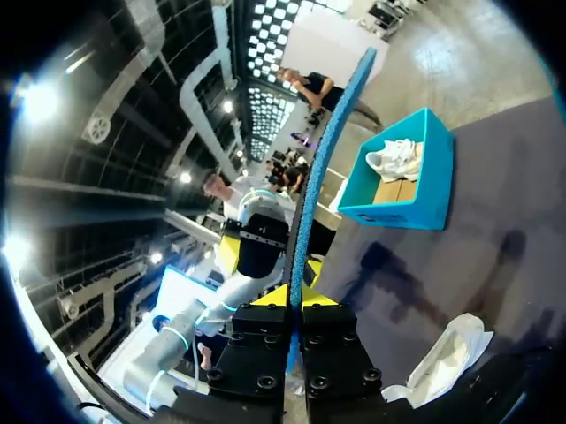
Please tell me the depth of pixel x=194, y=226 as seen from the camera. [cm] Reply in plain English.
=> The distance from the camera to pixel x=194, y=226 is 536.0 centimetres.
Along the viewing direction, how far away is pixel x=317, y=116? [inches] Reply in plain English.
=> Pixel x=317, y=116 has a depth from the camera of 254.8 inches.
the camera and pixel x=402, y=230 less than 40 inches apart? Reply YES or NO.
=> YES
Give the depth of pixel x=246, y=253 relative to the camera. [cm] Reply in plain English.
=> The z-distance from the camera to pixel x=246, y=253 is 29.0 centimetres.
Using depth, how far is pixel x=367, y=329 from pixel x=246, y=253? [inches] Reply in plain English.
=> The straight-line distance between pixel x=367, y=329 and pixel x=246, y=253 is 15.7 inches.
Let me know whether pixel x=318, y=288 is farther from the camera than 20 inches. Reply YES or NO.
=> YES
